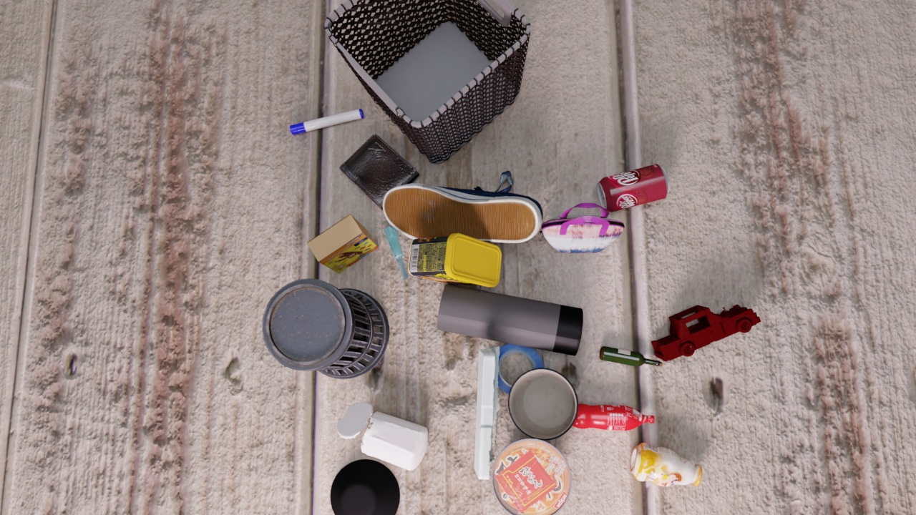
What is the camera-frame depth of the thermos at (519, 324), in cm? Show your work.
Edges: (439, 306), (582, 333)
Real size parallel to the image plane ~ 25.1 cm
Size in pixels = sqrt((582 - 439)**2 + (333 - 306)**2) = 146 px
Focal length ~ 660 px
Distance from the camera = focal length * real size / size in pixels = 660 * 25.1 / 146 = 113.5 cm
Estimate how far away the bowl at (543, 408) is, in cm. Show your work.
Edges: (543, 368), (543, 440)
Real size parallel to the image plane ~ 12.0 cm
Size in pixels = 440 - 368 = 72 px
Distance from the camera = focal length * real size / size in pixels = 660 * 12.0 / 72 = 110.0 cm
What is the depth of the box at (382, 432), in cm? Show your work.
Edges: (340, 418), (425, 453)
Real size parallel to the image plane ~ 15.6 cm
Size in pixels = sqrt((425 - 340)**2 + (453 - 418)**2) = 92 px
Distance from the camera = focal length * real size / size in pixels = 660 * 15.6 / 92 = 111.9 cm
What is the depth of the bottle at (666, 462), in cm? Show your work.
Edges: (630, 459), (701, 476)
Real size parallel to the image plane ~ 12.1 cm
Size in pixels = sqrt((701 - 630)**2 + (476 - 459)**2) = 73 px
Distance from the camera = focal length * real size / size in pixels = 660 * 12.1 / 73 = 109.4 cm
